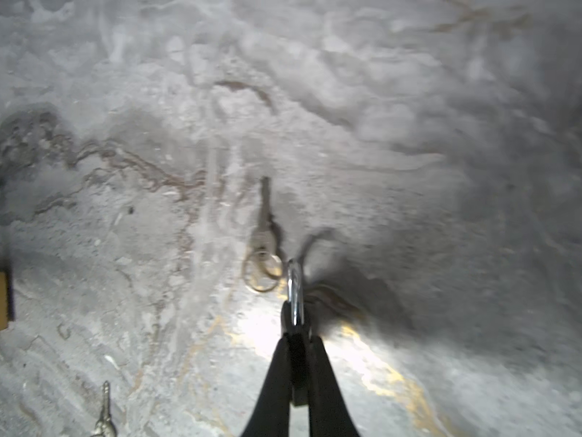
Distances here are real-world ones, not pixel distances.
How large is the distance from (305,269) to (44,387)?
245 millimetres

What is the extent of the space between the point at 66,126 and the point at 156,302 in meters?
0.13

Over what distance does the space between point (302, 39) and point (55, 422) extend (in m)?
0.32

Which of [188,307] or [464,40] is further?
[188,307]

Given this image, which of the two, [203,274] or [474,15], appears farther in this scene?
[203,274]

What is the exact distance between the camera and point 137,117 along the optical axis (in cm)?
15.3

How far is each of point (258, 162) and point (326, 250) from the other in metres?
0.06

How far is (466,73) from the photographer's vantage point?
94 mm

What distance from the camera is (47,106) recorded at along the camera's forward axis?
0.591 ft

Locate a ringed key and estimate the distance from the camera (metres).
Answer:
(263,234), 0.130 metres

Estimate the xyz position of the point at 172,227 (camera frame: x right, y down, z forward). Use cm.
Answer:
(-7.1, 0.5, 15.0)

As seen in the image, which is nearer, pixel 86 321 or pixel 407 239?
pixel 407 239

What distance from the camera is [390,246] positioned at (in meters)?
0.11

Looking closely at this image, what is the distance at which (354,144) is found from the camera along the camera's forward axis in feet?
0.36

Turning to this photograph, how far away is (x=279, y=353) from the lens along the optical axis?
0.08 meters

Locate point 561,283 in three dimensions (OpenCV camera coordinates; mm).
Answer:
(102, 23, 89)

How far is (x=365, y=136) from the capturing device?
0.356ft

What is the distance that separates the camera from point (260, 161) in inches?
5.01
